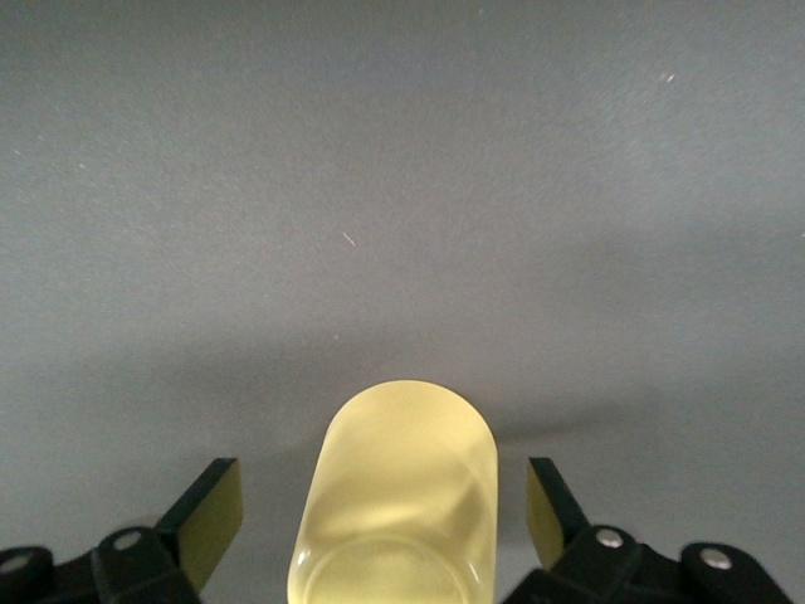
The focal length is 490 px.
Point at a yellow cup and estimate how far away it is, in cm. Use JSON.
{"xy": [398, 529], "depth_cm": 12.7}
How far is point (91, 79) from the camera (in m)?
0.194
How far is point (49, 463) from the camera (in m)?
0.220
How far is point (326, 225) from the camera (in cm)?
19.9
